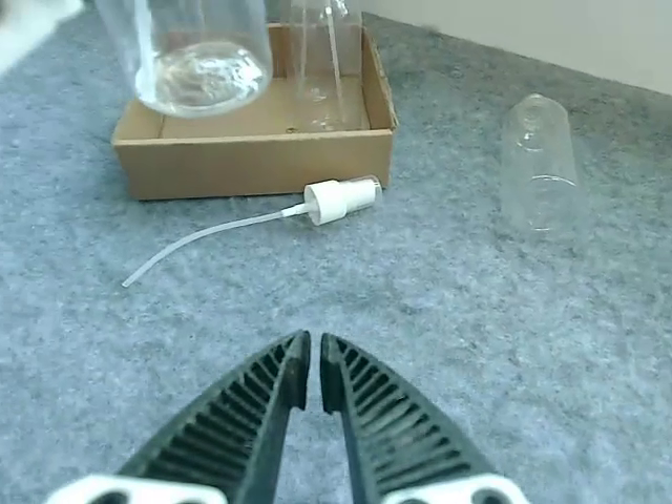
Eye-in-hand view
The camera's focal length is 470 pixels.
Operator: Could you figure out which of the spot at <285, 127> and the spot at <196, 419> is farther away? Reply in plain English.
Robot: Of the spot at <285, 127> and the spot at <196, 419>, the camera is farther from the spot at <285, 127>.
Operator: What's the spatial distance between the spot at <649, 246> and the spot at <285, 127>? Reply in plain English.
Robot: In the real scene, the spot at <649, 246> and the spot at <285, 127> are separated by 0.239 m, point to point.
Operator: How far is the spot at <260, 141> from me, looking through this camera? Reply in plain English.
Robot: As far as I can tell, the spot at <260, 141> is 0.256 m from the camera.
Operator: I want to know how far the spot at <581, 301> is from the camera. Reply in plain English.
Robot: As far as I can tell, the spot at <581, 301> is 0.234 m from the camera.
